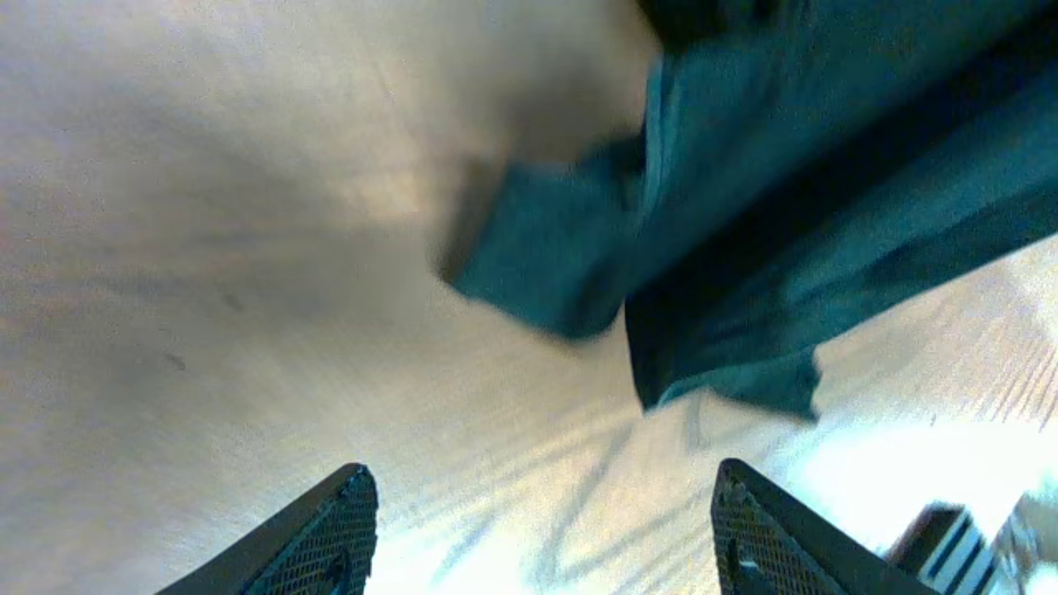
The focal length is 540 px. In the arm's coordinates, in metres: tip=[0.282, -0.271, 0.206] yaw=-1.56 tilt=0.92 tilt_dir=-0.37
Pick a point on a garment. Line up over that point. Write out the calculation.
Garment: pixel (876, 80)
Spot straight below the gripper: (344, 499)
Offset right in the picture ≈ 0.132 m
Offset up in the picture ≈ 0.142 m
Picture right, in the arm's axes = (cos(yaw), sin(yaw)) = (cos(-1.56), sin(-1.56)) = (0.011, -1.000)
Picture up, in the arm's axes = (-sin(yaw), cos(yaw)) = (1.000, 0.011)
Move = offset right × picture right + offset up × picture up = 0.132 × (0.011, -1.000) + 0.142 × (1.000, 0.011) = (0.143, -0.130) m
New position = tip + move = (0.282, -0.271) + (0.143, -0.130) = (0.425, -0.401) m
Distance to move = √(0.143² + (-0.130)²) = 0.193 m
Already lined up (within 0.02 m)? 0.193 ≥ 0.02, so no
